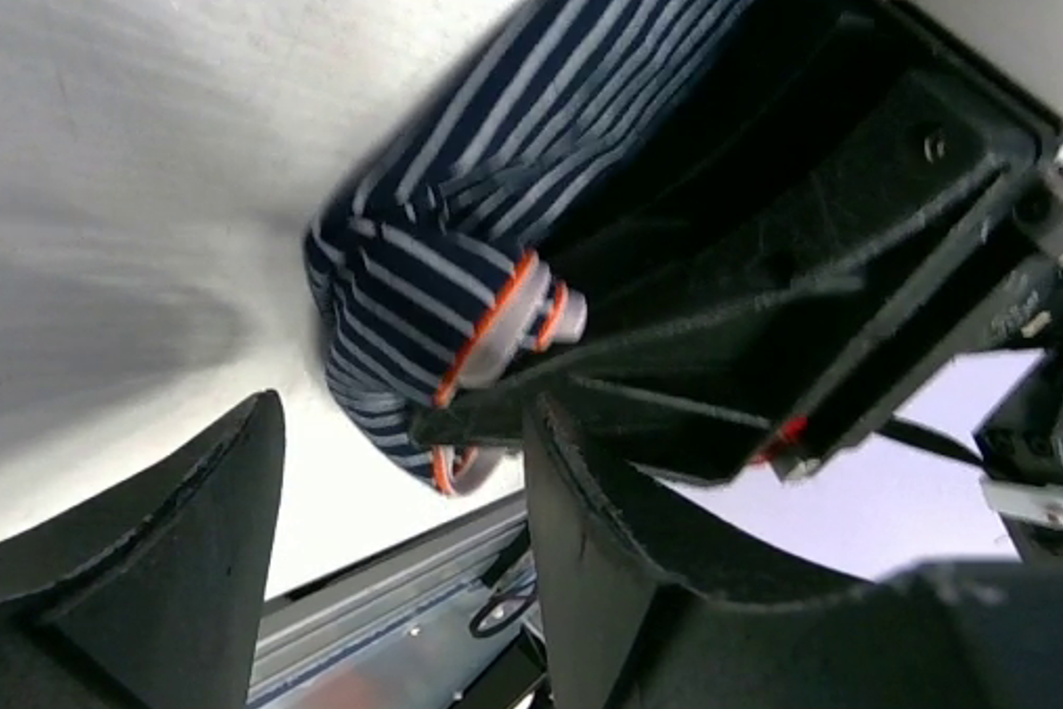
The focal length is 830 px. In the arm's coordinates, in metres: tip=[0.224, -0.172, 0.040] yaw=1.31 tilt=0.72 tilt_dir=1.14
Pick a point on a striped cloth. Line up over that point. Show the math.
Striped cloth: at (422, 252)
Spot straight below the gripper: (327, 322)
Offset right in the image ≈ 0.017 m
Offset up in the image ≈ 0.016 m
Image right, in the arm's axes = (cos(yaw), sin(yaw)) = (cos(1.31), sin(1.31)) = (0.258, 0.966)
Image up, in the arm's axes = (-sin(yaw), cos(yaw)) = (-0.966, 0.258)
Move = offset right × image right + offset up × image up = 0.017 × (0.258, 0.966) + 0.016 × (-0.966, 0.258) = (-0.011, 0.021) m
New position = tip + move = (0.224, -0.172) + (-0.011, 0.021) = (0.213, -0.151) m
Distance to move = √((-0.011)² + 0.021²) = 0.024 m
Lined up before moving (within 0.02 m)? 0.024 ≥ 0.02, so no
